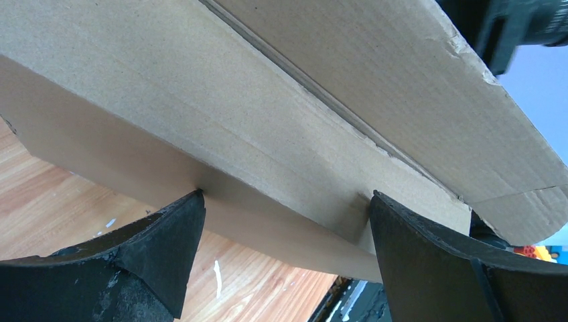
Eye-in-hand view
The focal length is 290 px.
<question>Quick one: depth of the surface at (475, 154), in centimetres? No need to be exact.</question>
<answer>16</answer>
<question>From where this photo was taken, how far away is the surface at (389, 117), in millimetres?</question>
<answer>148</answer>
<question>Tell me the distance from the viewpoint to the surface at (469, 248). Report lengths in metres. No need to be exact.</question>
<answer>0.08</answer>
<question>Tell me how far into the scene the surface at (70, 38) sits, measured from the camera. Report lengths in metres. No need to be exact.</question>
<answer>0.10</answer>
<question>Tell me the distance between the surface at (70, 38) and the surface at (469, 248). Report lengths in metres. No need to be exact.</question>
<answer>0.14</answer>
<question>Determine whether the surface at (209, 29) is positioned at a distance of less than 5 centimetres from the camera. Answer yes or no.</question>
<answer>no</answer>
